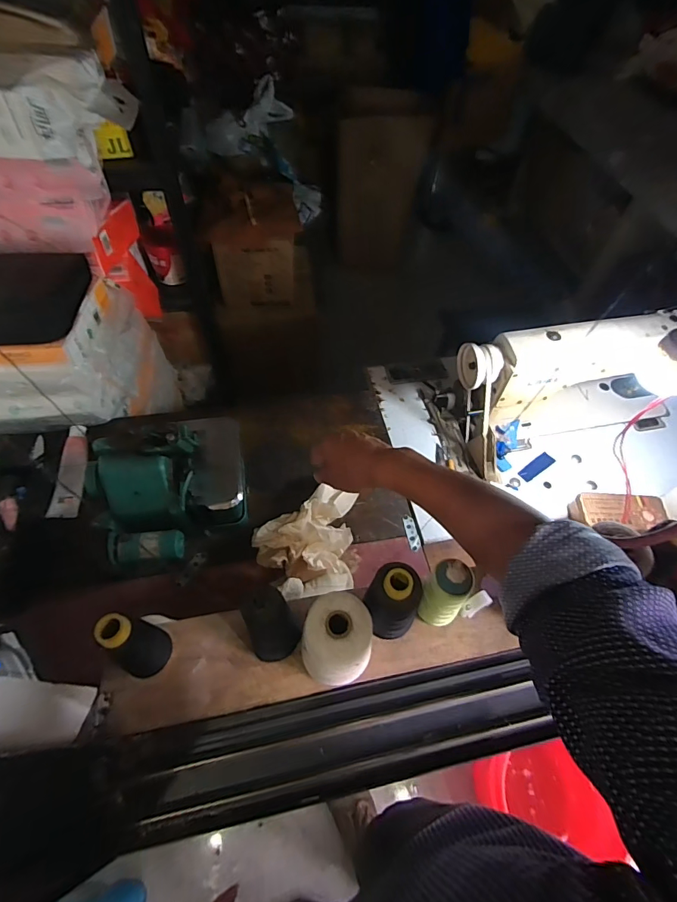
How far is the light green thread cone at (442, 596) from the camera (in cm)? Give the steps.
Opposite edges: (464, 563), (425, 624)
Physical span ~ 7.6 cm
Apparent span = sqrt((464 - 425)**2 + (624 - 563)**2) = 72 px
Focal length ~ 430 px
Distance = focal length * physical span / apparent span = 430 * 7.6 / 72 = 45.4 cm
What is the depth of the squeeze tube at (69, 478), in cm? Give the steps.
Opposite edges: (84, 427), (61, 519)
Physical span ~ 18.2 cm
Apparent span = sqrt((84 - 61)**2 + (519 - 427)**2) = 95 px
Distance = focal length * physical span / apparent span = 430 * 18.2 / 95 = 82.4 cm
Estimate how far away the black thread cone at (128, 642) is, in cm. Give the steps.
Opposite edges: (95, 625), (168, 662)
Physical span ~ 8.1 cm
Apparent span = sqrt((168 - 95)**2 + (662 - 625)**2) = 82 px
Distance = focal length * physical span / apparent span = 430 * 8.1 / 82 = 42.5 cm
